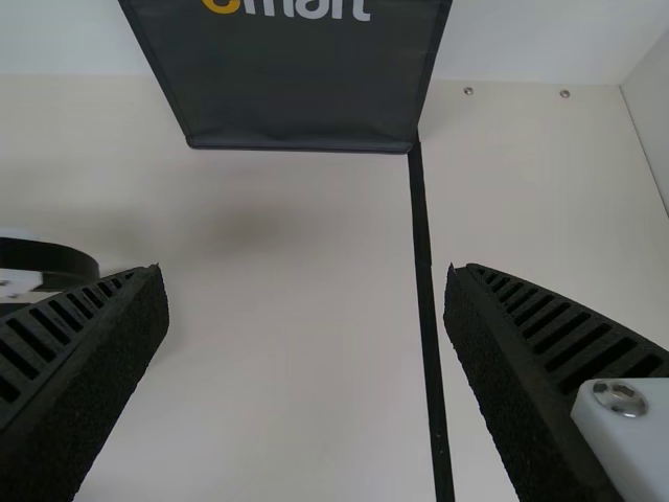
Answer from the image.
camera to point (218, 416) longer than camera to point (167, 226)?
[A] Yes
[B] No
[B] No
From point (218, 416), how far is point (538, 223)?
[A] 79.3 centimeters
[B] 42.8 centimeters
[B] 42.8 centimeters
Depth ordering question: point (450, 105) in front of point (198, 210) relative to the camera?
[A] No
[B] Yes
[A] No
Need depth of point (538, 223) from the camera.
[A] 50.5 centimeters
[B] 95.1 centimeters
[A] 50.5 centimeters
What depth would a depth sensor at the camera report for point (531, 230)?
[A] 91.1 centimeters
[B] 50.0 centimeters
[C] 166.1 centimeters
[B] 50.0 centimeters
